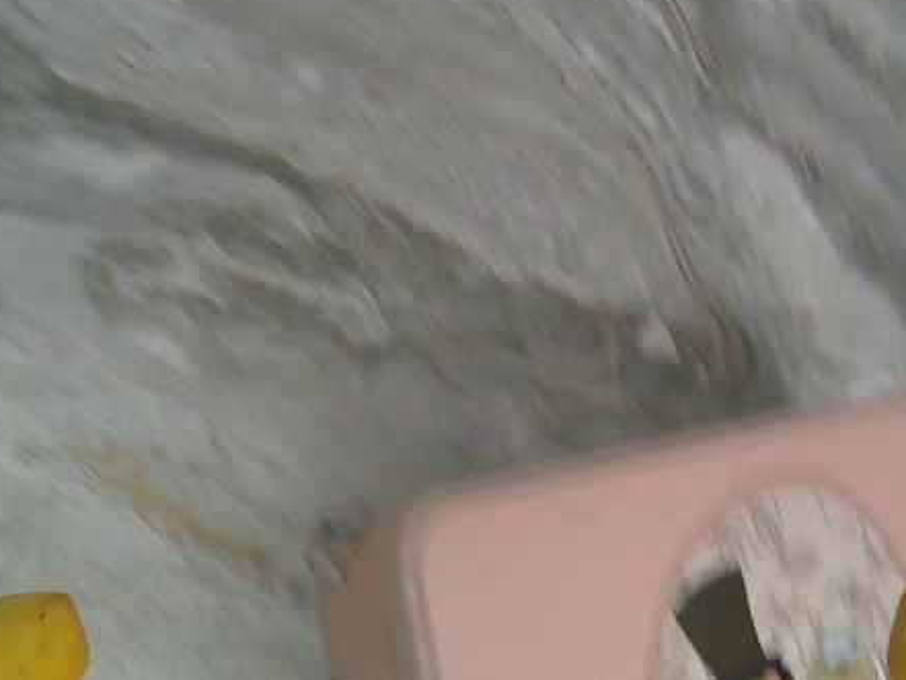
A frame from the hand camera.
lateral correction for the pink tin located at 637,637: right
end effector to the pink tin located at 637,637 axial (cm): 8.7
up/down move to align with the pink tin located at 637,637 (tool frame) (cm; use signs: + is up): -9.5
